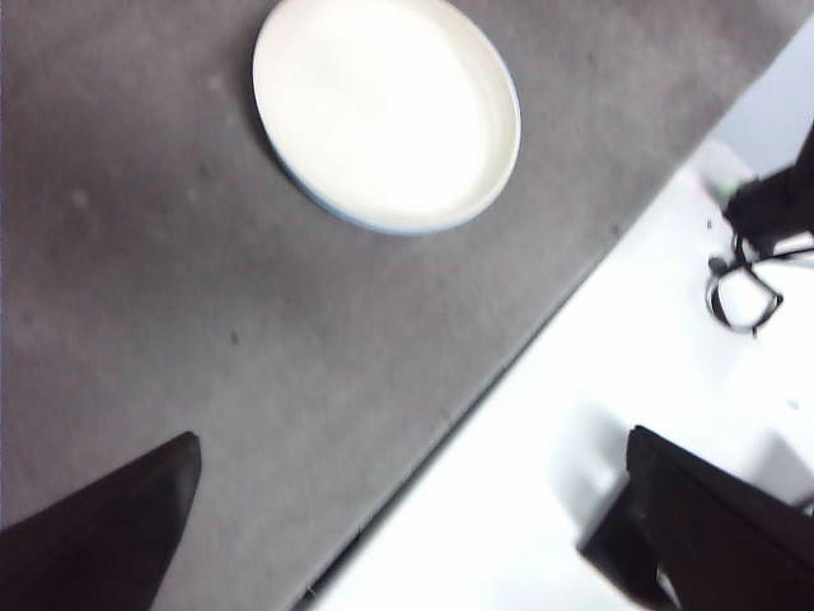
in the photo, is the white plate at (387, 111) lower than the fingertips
No.

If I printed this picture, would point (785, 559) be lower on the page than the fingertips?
Yes.

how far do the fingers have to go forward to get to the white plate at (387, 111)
It's 14.3 inches.

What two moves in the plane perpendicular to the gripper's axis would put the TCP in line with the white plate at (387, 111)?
Shift 0.9 inches left and 2.2 inches up.

